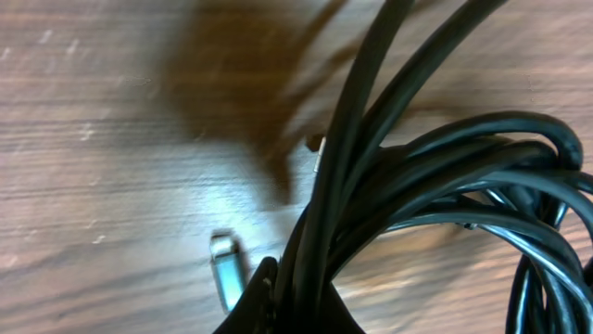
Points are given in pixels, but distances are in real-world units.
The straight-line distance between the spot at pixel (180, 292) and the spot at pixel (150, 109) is three inches.
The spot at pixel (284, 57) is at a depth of three inches.
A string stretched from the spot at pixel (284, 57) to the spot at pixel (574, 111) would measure four inches.
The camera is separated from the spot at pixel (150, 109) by four inches.
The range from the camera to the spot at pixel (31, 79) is three inches.
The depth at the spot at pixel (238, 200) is four inches.
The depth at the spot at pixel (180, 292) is five inches.
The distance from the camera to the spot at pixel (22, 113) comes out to three inches.
